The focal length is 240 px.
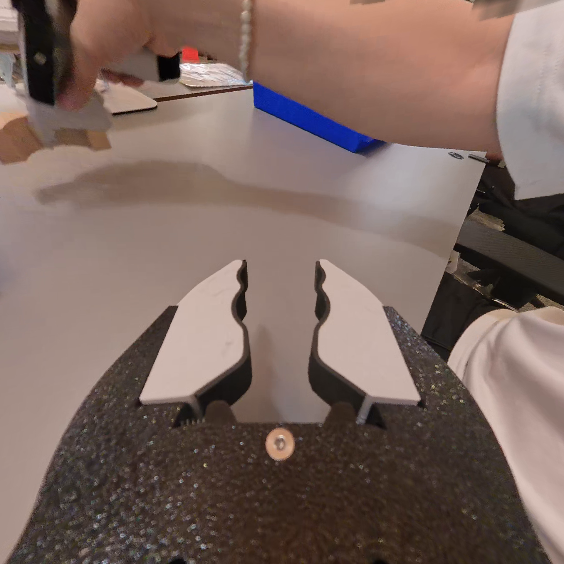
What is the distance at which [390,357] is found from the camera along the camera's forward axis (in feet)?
0.237

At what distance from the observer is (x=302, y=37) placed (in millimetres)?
182

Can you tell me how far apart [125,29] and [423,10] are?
220mm

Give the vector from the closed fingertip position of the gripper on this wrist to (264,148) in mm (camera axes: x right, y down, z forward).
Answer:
(-29, -220, 265)

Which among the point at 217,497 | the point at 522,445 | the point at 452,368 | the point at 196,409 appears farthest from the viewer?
the point at 452,368

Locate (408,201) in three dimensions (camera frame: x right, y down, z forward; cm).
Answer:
(19.6, -12.4, 36.7)

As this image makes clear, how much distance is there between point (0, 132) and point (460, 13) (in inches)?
15.01

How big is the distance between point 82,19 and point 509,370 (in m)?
0.444

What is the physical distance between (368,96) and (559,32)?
124 mm

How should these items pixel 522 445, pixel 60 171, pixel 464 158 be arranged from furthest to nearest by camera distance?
pixel 464 158, pixel 60 171, pixel 522 445

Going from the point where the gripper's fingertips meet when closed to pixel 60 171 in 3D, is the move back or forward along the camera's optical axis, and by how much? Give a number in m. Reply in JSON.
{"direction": "forward", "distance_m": 0.138}

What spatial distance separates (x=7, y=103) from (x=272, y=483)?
60.0 centimetres

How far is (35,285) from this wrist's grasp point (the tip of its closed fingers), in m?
0.200

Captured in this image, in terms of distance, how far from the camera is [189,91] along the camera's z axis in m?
0.533

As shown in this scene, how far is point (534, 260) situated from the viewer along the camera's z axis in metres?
0.382

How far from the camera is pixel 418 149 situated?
52.4 centimetres

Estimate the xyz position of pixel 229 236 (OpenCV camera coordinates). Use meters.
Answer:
(-0.057, -0.049, 0.257)

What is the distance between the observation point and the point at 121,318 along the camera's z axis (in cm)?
18.1

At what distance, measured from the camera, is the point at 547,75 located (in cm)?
17.2

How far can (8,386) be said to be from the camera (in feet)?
0.471

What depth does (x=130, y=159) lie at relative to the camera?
1.060 feet

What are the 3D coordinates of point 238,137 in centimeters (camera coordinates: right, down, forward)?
(-7.7, -25.7, 42.0)

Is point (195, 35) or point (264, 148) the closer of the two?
point (195, 35)

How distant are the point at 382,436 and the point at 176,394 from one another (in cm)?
5.1

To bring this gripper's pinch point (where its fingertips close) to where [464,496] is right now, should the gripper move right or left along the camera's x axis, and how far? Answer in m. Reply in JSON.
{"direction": "right", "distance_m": 0.033}

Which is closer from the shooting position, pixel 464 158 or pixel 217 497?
pixel 217 497

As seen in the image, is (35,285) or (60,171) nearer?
(35,285)
